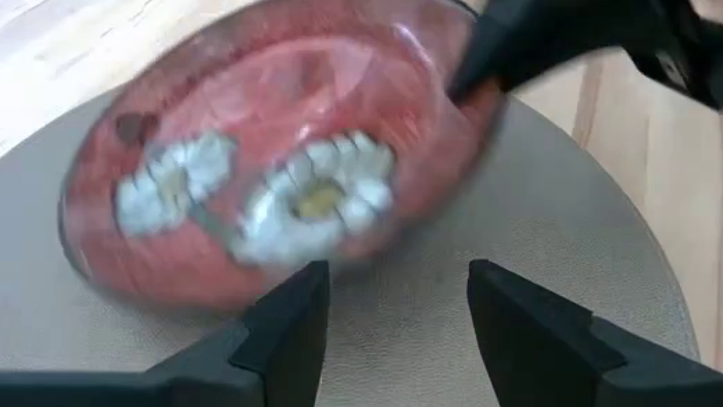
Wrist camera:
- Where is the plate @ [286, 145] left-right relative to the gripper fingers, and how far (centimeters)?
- 4.3 cm to the left.
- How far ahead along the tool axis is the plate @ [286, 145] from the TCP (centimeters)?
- 10.1 cm.
